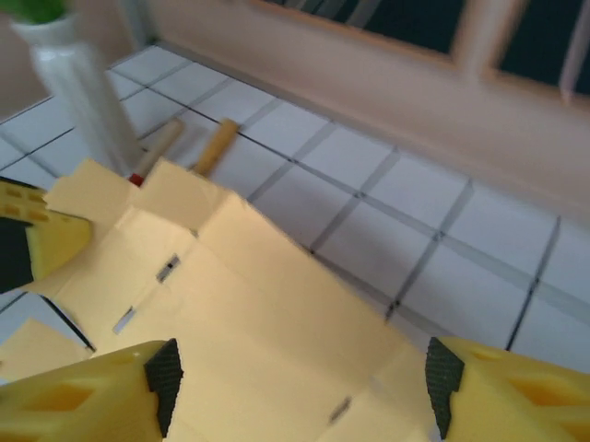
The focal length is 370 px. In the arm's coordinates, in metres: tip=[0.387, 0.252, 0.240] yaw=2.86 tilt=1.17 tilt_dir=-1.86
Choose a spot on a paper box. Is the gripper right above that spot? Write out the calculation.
Paper box: pixel (289, 359)
Spot straight below the gripper: below the picture
Error right in the picture ≈ -0.005 m
Error up in the picture ≈ 0.050 m
Picture right, in the arm's axes = (cos(yaw), sin(yaw)) = (cos(2.86), sin(2.86)) = (-0.961, 0.278)
Picture up, in the arm's axes = (-sin(yaw), cos(yaw)) = (-0.278, -0.961)
Move = error right × picture right + error up × picture up = -0.005 × (-0.961, 0.278) + 0.050 × (-0.278, -0.961) = (-0.009, -0.049) m
Goal = tip + move = (0.387, 0.252) + (-0.009, -0.049) = (0.378, 0.203) m
Distance to move = √((-0.009)² + (-0.049)²) = 0.050 m
Lined up (within 0.02 m)? 0.050 ≥ 0.02, so no
